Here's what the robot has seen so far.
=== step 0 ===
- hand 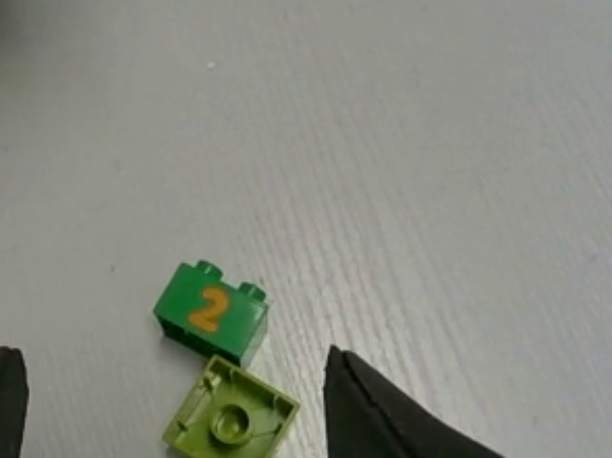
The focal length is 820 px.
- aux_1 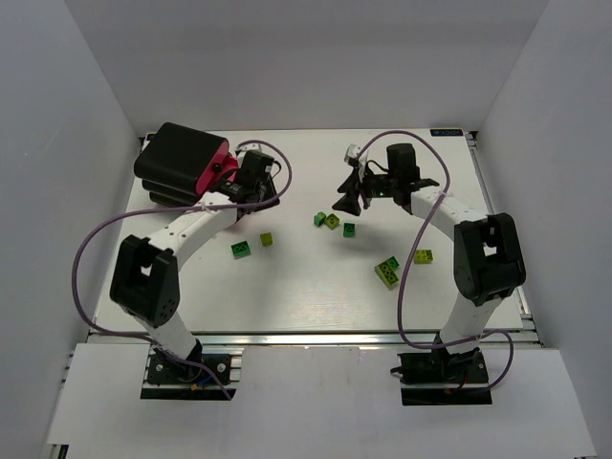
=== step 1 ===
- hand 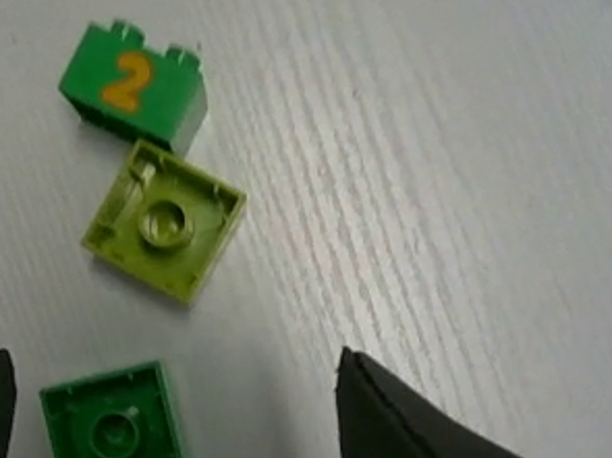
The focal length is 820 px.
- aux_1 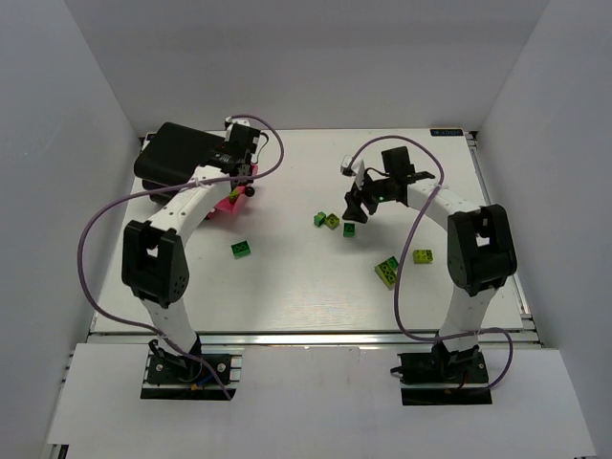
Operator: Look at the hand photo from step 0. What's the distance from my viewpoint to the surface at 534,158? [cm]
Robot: 31.1
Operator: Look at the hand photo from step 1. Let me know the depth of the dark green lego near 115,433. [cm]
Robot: 20.2
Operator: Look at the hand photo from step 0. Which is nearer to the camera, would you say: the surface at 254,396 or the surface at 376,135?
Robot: surface at 254,396
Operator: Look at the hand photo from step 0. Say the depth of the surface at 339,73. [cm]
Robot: 32.0
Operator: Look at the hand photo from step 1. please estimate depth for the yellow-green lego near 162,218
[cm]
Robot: 21.5
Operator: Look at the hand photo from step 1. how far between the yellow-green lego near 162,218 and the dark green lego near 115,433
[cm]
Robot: 5.8
